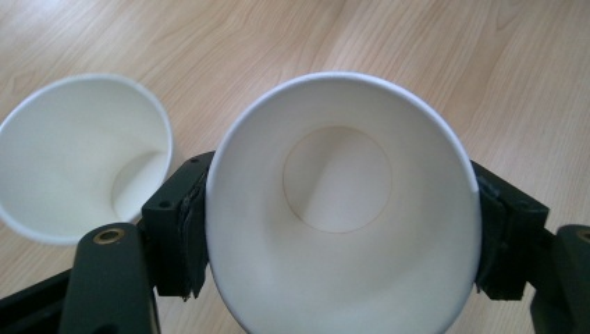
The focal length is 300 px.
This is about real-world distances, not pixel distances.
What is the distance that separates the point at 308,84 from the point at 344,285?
0.064 meters

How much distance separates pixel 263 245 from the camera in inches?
3.95

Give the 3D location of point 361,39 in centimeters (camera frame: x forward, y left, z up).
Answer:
(23.9, -5.4, 10.1)

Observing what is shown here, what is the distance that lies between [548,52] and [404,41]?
0.121 metres

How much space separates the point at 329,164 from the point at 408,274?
54 millimetres

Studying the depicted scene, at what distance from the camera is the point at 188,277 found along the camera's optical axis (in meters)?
0.074

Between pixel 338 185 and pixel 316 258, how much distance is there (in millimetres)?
33

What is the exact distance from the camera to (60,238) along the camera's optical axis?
0.112m

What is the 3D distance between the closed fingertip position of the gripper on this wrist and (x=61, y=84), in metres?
0.120

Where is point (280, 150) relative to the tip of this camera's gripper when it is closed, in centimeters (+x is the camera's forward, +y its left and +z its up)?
(0.2, 1.6, 1.2)

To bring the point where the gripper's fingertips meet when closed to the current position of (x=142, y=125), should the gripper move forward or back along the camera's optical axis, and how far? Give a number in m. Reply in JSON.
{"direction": "forward", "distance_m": 0.055}

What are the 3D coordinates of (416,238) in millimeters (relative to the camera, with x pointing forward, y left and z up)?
(95, -39, -23)

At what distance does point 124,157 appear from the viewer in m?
0.193

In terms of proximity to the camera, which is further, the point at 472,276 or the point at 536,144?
the point at 536,144

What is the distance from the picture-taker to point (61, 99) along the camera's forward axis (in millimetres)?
134

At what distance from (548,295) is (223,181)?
0.264 ft

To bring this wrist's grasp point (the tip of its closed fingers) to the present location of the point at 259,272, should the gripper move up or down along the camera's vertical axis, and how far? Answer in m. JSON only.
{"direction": "down", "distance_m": 0.026}

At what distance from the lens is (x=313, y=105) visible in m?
0.094

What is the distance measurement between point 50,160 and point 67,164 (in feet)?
0.034

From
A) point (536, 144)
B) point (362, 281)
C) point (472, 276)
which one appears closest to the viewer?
point (472, 276)

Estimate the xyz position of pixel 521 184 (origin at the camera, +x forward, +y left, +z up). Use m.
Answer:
(0.209, -0.160, -0.013)

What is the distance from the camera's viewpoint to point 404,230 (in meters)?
0.101

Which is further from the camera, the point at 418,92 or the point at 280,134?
the point at 418,92

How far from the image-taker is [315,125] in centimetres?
11.6

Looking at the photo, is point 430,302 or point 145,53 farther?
point 145,53

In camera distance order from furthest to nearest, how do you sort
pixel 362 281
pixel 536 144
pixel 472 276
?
pixel 536 144, pixel 362 281, pixel 472 276

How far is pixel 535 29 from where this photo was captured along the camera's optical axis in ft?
0.823
